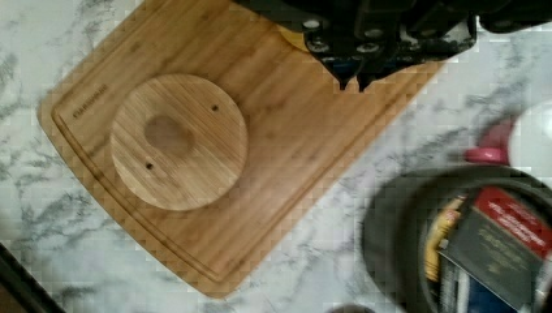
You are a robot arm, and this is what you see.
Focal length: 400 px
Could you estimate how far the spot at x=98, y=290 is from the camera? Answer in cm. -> 44.8 cm, roughly.
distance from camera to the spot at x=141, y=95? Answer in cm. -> Around 42.6 cm.
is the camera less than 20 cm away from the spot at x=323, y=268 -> No.
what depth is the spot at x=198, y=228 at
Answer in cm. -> Roughly 43.9 cm.
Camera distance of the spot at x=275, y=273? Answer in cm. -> That's 45.5 cm.
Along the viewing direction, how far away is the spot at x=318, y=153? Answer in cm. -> That's 45.2 cm.
